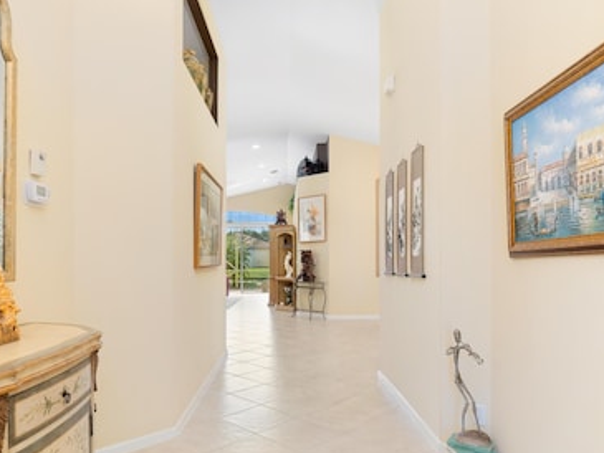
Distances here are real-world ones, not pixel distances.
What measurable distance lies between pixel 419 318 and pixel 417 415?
66cm

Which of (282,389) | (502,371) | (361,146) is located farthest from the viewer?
(361,146)

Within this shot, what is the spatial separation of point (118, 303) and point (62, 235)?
0.50 metres

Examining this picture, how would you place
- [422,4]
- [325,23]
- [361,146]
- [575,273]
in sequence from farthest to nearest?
[361,146]
[325,23]
[422,4]
[575,273]

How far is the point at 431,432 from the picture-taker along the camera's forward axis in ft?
8.67

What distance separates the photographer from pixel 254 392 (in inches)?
146

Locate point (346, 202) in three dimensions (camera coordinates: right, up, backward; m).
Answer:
(0.83, 0.42, -8.44)

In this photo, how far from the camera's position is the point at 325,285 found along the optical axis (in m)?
8.40

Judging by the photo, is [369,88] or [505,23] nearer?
[505,23]

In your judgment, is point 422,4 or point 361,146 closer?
point 422,4

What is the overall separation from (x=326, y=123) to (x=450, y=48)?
17.0ft

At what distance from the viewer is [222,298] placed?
4.75m

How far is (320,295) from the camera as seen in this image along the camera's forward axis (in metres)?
8.70

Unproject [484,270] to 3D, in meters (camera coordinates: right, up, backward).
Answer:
(1.02, -0.26, -2.51)

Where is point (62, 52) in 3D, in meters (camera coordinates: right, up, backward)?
(-1.31, 0.94, -2.36)

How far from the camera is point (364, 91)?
6331mm

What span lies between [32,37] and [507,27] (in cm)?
241

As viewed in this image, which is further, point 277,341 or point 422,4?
point 277,341

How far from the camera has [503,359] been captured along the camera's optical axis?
2298 mm

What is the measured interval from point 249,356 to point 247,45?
3.77 metres

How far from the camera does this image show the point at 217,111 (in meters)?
4.63

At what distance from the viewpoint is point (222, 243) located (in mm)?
4842

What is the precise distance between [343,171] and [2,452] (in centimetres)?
775
